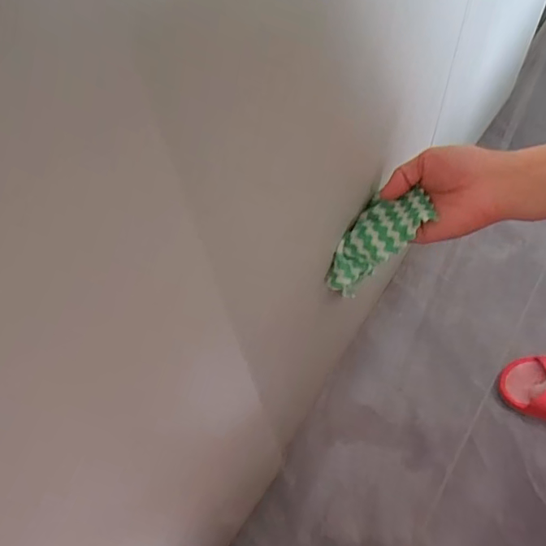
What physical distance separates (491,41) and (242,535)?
1.553 meters

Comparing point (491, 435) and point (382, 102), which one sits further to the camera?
point (382, 102)

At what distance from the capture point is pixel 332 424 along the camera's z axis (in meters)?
0.694

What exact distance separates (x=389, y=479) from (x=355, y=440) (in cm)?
6.5

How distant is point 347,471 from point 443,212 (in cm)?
41.6

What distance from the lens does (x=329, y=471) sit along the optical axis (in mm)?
662

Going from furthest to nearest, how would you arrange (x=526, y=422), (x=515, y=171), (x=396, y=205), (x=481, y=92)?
(x=481, y=92)
(x=526, y=422)
(x=396, y=205)
(x=515, y=171)

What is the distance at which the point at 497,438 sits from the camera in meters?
0.676

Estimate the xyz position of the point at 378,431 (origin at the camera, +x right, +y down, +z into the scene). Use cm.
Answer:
(14.8, 22.2, 69.1)

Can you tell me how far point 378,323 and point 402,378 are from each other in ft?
0.295

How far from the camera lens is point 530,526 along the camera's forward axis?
0.615 metres

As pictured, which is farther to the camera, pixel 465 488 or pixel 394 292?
pixel 394 292

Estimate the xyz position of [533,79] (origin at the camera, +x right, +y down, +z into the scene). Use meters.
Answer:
(0.570, -0.424, 1.076)

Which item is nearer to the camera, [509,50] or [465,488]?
[465,488]

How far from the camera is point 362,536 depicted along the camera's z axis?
0.636m

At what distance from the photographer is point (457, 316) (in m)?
0.766

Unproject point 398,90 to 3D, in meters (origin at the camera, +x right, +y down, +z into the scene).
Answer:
(0.339, -0.492, 1.326)

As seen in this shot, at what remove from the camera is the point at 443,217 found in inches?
15.55

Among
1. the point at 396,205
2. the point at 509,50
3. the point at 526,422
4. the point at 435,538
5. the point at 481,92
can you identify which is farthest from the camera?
the point at 481,92

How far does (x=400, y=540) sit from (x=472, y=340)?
1.013 ft

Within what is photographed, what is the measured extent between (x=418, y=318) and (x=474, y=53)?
3.855 ft

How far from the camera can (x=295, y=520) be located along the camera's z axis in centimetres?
64.3

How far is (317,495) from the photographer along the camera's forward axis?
25.72 inches
